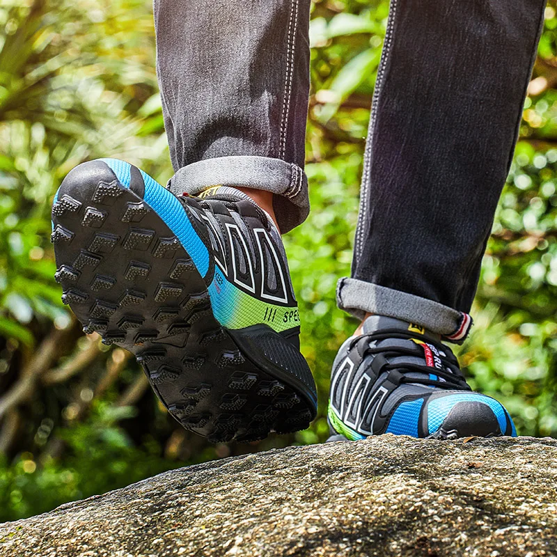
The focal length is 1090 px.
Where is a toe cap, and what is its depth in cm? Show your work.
Position in the image: (468, 416)
Endpoints: (427, 413), (512, 420)
Size in pixels = √((512 - 427)² + (420 - 413)²) = 85 px
Actual size ≈ 6.9 cm
Depth = focal length × actual size / size in pixels = 1090 × 6.9 / 85 = 88.5 cm
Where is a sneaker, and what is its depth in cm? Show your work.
Position in the image: (187, 296)
Endpoints: (72, 171), (302, 428)
Size in pixels = √((302 - 72)² + (428 - 171)²) = 345 px
Actual size ≈ 27.0 cm
Depth = focal length × actual size / size in pixels = 1090 × 27.0 / 345 = 85.3 cm
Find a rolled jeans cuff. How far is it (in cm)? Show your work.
Position in the image: (251, 178)
Endpoints: (180, 168), (307, 195)
Size in pixels = √((307 - 180)² + (195 - 168)²) = 130 px
Actual size ≈ 11.0 cm
Depth = focal length × actual size / size in pixels = 1090 × 11.0 / 130 = 92.2 cm
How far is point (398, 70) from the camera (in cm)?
101.8
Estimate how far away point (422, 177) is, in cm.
101.2
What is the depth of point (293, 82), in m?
0.932
